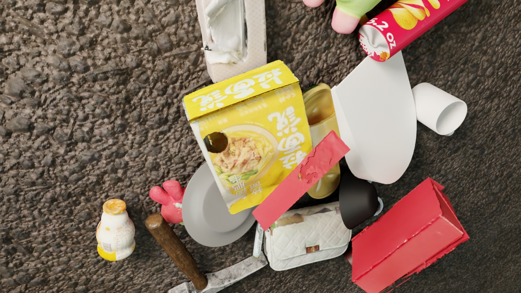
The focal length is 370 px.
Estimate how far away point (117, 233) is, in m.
0.606
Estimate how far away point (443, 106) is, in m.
0.719
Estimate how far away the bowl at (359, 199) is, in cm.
77.4
